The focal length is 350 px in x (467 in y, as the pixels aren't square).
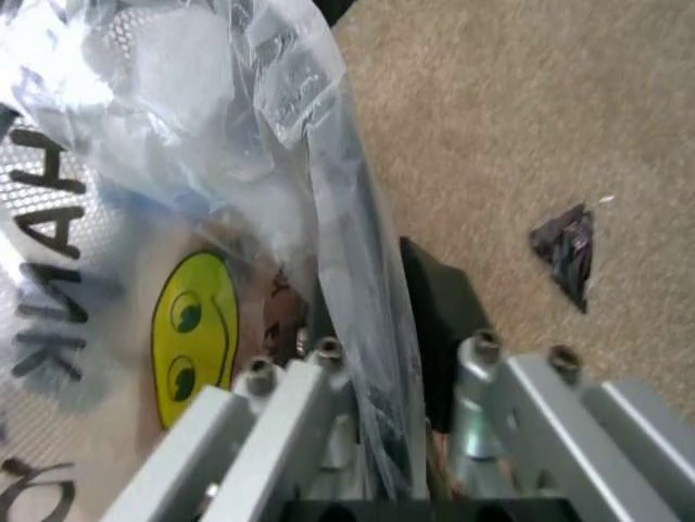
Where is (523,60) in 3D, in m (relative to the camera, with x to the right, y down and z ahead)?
(0.162, -0.137, 0.314)

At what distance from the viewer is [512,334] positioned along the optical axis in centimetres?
28.6

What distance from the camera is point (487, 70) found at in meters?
0.329

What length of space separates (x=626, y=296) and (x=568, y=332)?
0.138ft

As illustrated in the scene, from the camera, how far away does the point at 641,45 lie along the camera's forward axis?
0.895 feet

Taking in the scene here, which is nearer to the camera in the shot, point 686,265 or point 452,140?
point 686,265

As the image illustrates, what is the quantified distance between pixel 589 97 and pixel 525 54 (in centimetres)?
6.1

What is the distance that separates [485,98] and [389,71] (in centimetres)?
10.6

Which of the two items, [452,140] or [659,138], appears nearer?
[659,138]

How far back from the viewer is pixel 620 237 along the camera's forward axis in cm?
26.0

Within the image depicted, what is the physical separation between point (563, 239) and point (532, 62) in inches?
4.87

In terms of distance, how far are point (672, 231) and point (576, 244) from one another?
5.8cm

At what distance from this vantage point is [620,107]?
27.3cm

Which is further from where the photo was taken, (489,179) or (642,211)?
(489,179)

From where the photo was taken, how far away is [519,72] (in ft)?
1.032

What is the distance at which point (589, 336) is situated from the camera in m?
0.260

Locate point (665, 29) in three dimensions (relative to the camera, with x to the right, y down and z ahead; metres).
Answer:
(0.245, -0.134, 0.267)

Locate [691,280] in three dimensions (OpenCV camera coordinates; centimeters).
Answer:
(23.7, 0.8, 23.8)

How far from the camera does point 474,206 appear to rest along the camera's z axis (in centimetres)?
31.6

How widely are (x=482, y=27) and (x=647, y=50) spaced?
130 mm

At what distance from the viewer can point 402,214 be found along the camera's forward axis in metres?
0.349
